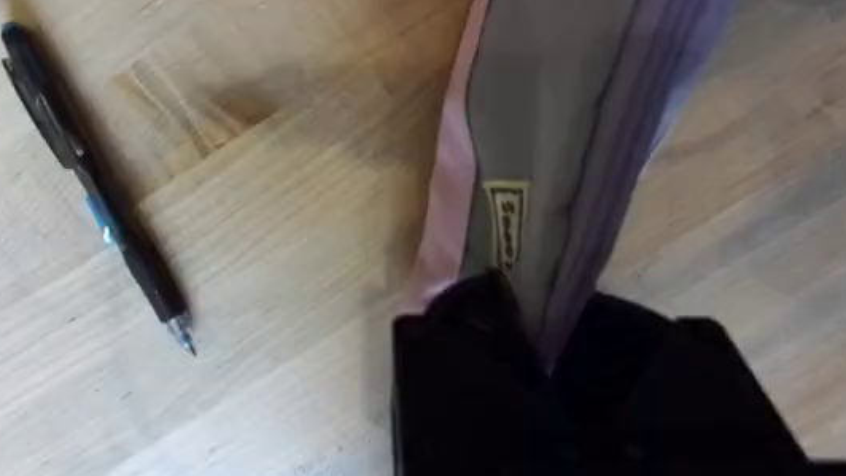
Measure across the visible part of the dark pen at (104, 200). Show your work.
Real size ≈ 14.8 cm
Opposite edges: (5, 26), (192, 354)
Size in pixels = √((192 − 5)² + (354 − 26)²) = 378 px
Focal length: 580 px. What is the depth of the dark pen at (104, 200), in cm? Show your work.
Distance = focal length × real size ÷ size in pixels = 580 × 14.8 ÷ 378 = 22.7 cm
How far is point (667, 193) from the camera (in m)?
0.252
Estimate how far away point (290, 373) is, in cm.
25.9
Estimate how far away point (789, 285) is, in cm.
26.1
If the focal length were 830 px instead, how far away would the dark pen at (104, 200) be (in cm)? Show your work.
Distance = focal length × real size ÷ size in pixels = 830 × 14.8 ÷ 378 = 32.5 cm
